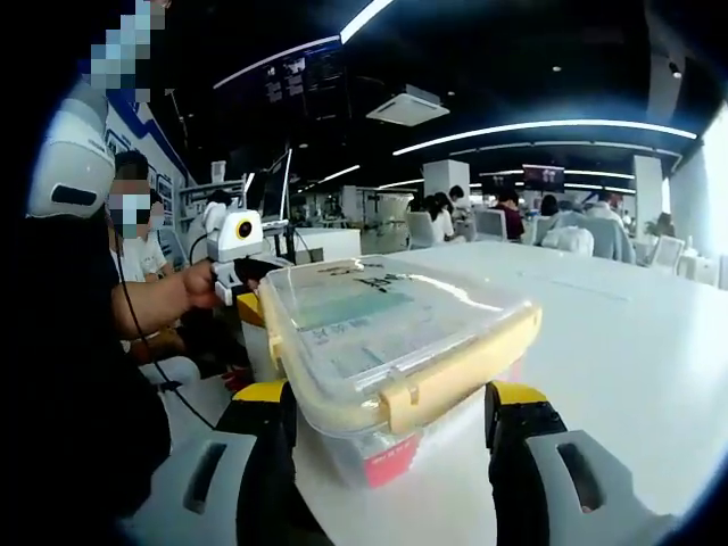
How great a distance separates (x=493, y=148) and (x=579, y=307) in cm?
555.4

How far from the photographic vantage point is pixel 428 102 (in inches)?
110.62

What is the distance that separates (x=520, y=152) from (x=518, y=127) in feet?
3.52

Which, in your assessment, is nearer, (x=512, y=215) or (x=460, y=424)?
(x=460, y=424)

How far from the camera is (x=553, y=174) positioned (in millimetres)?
2631

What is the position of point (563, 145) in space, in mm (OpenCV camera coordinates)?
(3781, -2859, 3554)

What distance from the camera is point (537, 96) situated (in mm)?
2230

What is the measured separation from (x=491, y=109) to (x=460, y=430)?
438.9cm

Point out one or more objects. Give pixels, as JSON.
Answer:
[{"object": "lidded storage box", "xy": [387, 341]}]

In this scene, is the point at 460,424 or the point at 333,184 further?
the point at 333,184

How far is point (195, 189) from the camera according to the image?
3.24 m

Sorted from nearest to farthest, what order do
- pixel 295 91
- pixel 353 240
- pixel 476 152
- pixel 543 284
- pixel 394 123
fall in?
pixel 543 284, pixel 295 91, pixel 353 240, pixel 394 123, pixel 476 152

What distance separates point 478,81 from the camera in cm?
227.7

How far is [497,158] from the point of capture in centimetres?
456.9

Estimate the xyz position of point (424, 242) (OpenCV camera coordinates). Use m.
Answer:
(0.416, -0.392, 2.653)

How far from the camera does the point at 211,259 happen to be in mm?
270

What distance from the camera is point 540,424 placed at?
6.2 cm

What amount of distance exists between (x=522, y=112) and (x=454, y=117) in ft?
4.11
